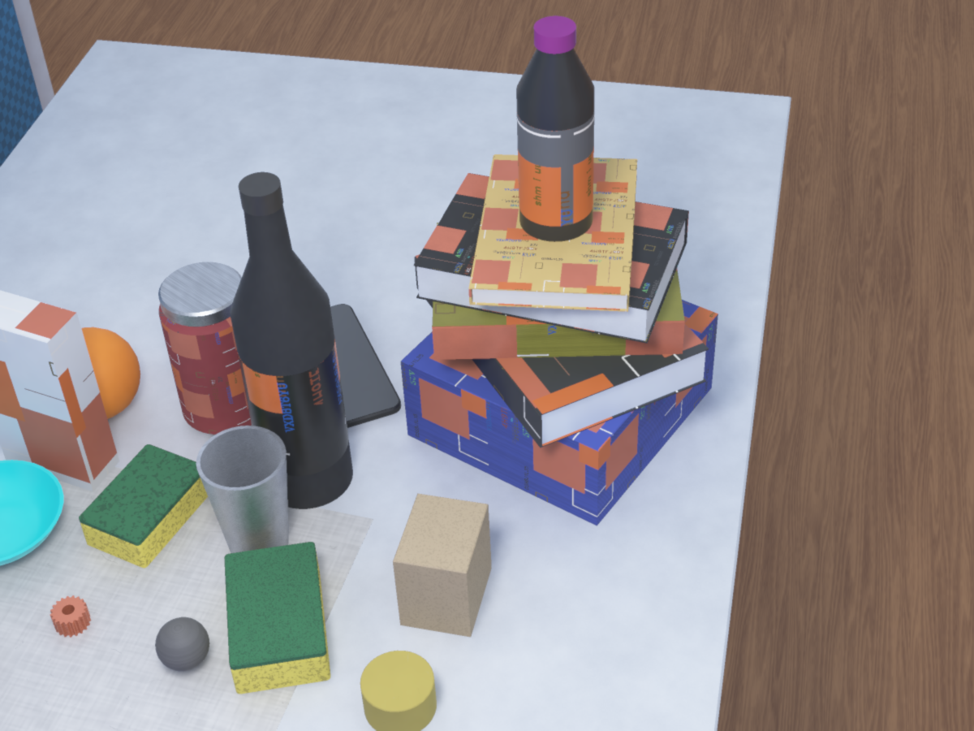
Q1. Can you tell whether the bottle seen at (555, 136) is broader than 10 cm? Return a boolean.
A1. False

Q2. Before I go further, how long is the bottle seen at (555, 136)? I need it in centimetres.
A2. 17.5 cm

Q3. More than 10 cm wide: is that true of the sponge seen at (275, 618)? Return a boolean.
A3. False

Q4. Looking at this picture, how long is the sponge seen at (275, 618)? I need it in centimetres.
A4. 11.2 cm

